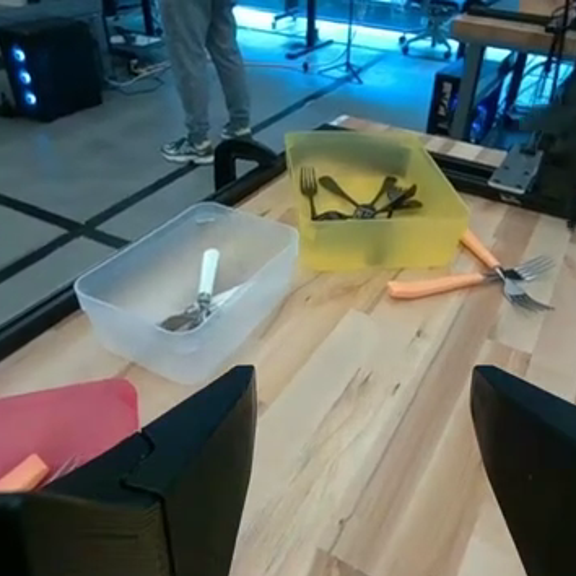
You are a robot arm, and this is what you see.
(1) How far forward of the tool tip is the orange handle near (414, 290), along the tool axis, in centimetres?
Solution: Still 41.6 cm.
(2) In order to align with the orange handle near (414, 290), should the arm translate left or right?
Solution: Should be right.
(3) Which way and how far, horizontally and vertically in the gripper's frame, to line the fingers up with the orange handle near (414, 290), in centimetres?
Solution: The gripper should go 8.9 cm to the right and 12.2 cm down.
